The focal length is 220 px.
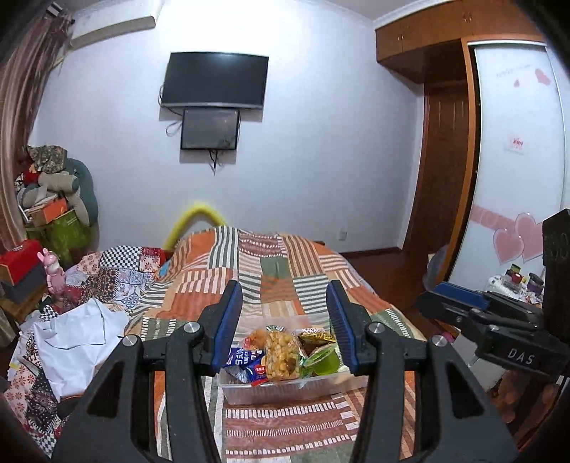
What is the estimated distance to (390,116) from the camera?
176.5 cm

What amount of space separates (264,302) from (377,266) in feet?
5.727

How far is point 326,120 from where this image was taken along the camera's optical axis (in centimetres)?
160.5

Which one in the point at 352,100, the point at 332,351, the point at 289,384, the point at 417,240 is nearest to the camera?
the point at 289,384

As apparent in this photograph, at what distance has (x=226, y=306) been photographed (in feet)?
0.302

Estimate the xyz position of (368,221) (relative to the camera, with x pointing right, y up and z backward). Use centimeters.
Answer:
(82.9, 8.8, -209.9)

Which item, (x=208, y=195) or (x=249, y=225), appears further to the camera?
(x=249, y=225)

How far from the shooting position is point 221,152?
4.762ft

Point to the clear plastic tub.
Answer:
[285, 387]

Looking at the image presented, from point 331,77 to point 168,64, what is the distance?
1279mm

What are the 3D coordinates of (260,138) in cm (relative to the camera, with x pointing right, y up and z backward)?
(-18.5, 67.3, -150.2)

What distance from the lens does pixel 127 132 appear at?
1.151m

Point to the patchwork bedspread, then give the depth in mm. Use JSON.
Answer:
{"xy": [281, 270], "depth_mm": 773}

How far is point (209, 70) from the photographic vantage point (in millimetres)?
1136

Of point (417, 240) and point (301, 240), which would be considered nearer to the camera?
point (301, 240)

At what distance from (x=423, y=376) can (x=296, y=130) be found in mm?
1719

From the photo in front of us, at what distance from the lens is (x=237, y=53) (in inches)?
44.94

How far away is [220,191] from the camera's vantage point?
154.8 centimetres

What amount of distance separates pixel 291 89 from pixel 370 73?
850mm
